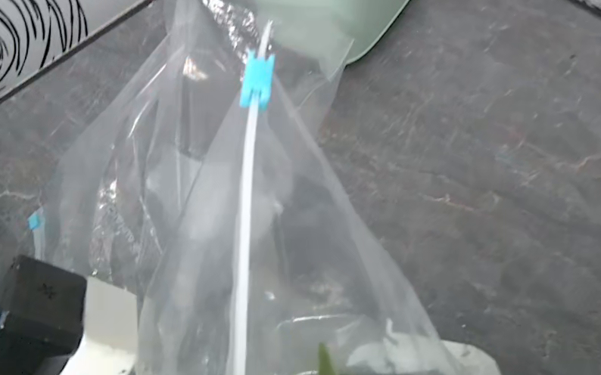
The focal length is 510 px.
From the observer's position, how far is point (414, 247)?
44.6cm

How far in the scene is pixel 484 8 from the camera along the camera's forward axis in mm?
578

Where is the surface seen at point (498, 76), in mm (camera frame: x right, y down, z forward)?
(193, -104, 532)

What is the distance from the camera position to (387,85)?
532 mm

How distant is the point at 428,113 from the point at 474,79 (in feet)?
0.200

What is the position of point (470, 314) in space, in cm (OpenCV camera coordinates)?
(13.0, 9.3, 41.8)

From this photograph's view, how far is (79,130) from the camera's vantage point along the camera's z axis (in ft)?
1.697

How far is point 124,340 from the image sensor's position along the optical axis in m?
0.161

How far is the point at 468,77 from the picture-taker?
532 mm

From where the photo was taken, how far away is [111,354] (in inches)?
6.18

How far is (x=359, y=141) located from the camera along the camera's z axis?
0.500m

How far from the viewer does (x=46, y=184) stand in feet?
1.601

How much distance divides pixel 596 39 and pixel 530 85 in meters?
0.092

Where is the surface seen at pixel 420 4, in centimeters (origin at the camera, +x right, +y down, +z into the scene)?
(13.0, -19.2, 58.6)

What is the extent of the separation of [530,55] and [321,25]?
22.7 cm

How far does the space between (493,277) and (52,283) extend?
36.3 centimetres
